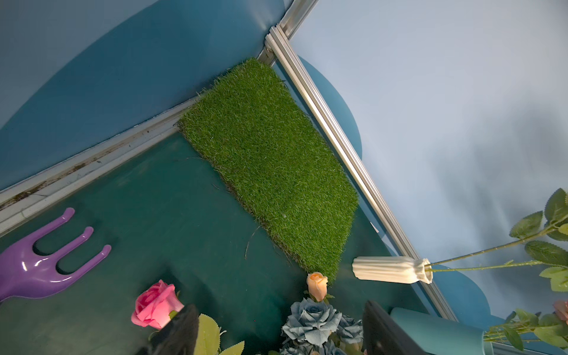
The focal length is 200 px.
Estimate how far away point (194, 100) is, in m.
0.39
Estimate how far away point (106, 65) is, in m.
0.22
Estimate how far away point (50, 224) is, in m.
0.24
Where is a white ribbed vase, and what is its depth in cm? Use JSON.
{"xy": [391, 269], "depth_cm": 46.9}
